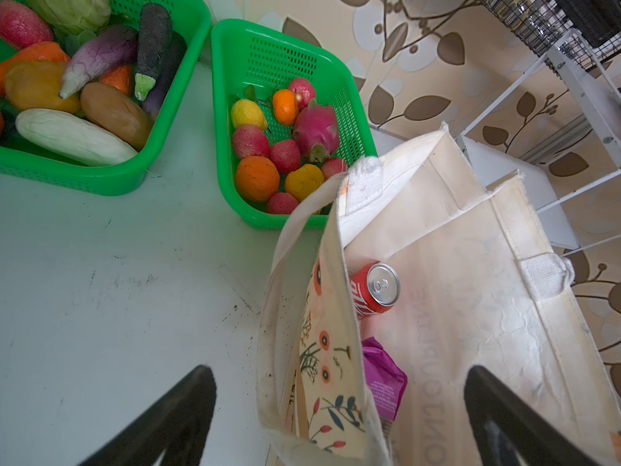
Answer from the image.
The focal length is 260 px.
1. Which sideways nudge to the tote is the risky one with the dragon fruit located at (317, 128) nearby, left or right from the camera's view?
left
2. If the dragon fruit located at (317, 128) slid steadily leftward across the picture while the tote stayed put, would their side-to-side gap shrink at first?
no
3. Suppose the image is rotated 180 degrees. Which of the tote or the dragon fruit located at (317, 128) would end up nearer the top edge?
the tote
4. Suppose the tote were placed in the dragon fruit located at (317, 128)'s spot. Would it appear larger in the camera image than it does now?
no
